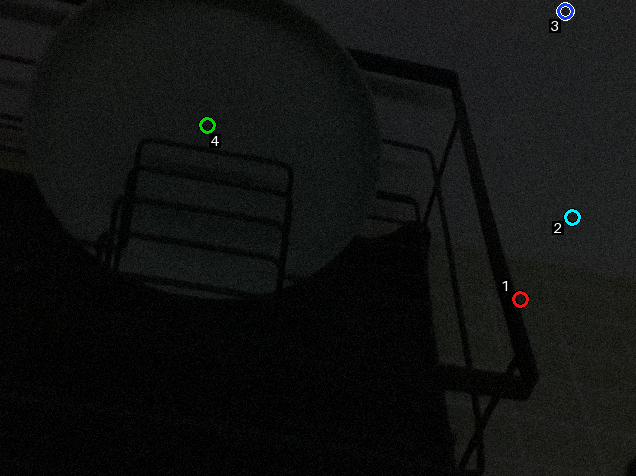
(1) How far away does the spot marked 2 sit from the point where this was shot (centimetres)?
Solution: 71.4
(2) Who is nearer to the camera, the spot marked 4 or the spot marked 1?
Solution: spot marked 4
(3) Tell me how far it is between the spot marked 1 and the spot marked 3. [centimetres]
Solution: 22.0
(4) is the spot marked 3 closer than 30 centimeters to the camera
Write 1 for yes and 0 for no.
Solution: 0
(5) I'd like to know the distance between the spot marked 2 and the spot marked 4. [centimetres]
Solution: 33.9
